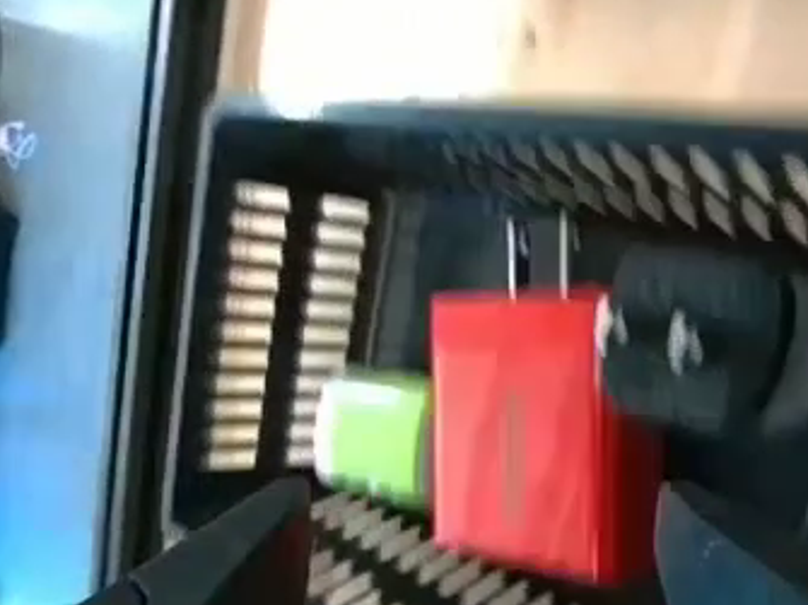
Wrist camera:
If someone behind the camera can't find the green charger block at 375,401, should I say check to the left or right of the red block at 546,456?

Left

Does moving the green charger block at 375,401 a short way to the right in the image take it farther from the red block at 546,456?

No

